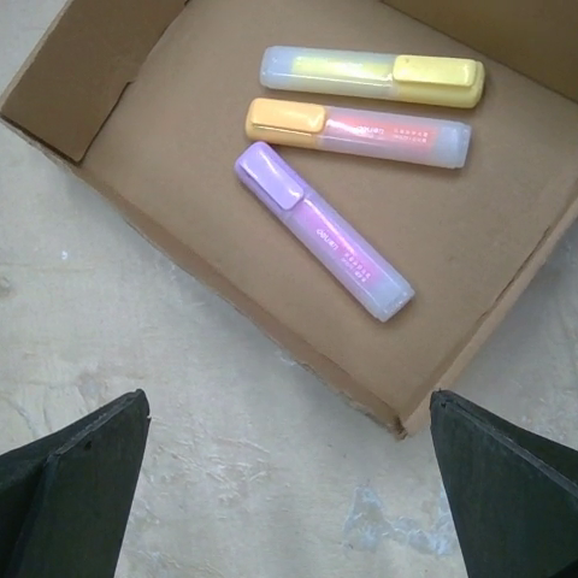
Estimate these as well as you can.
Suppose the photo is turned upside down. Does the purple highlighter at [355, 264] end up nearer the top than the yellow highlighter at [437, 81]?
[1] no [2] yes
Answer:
2
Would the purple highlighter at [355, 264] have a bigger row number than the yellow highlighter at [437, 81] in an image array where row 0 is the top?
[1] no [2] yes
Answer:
2
